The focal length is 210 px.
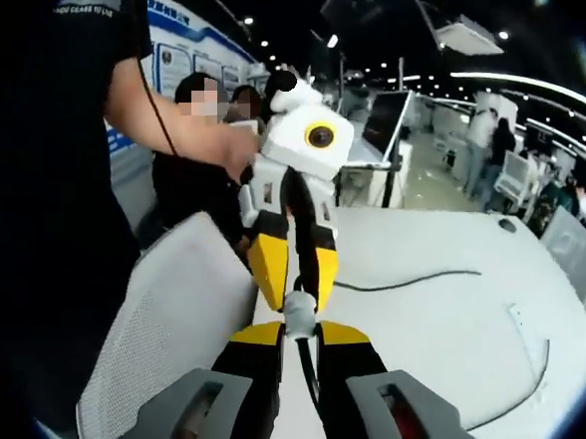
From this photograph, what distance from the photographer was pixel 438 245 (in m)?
0.48

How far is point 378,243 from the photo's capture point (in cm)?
49.7

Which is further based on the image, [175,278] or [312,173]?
[175,278]

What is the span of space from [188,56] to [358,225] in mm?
2150

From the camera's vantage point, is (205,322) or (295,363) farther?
(205,322)

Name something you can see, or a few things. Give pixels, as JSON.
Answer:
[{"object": "thin dark cable", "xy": [309, 359]}]

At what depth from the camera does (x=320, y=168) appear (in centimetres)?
18.1

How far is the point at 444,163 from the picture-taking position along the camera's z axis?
11.277 feet

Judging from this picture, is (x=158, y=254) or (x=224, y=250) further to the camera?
(x=224, y=250)

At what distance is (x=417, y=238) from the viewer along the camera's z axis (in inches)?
20.15

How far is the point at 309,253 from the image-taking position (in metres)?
0.16

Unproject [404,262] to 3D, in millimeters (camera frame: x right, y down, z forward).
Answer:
(258, 99, 436)

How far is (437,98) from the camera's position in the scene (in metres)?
3.58

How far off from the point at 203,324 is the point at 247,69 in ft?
12.93

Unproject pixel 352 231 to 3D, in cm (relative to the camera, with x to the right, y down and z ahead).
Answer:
(15.7, 3.2, 54.3)

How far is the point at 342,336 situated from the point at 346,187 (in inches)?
105.75

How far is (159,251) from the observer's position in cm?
24.9

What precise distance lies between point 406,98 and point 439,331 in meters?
0.57
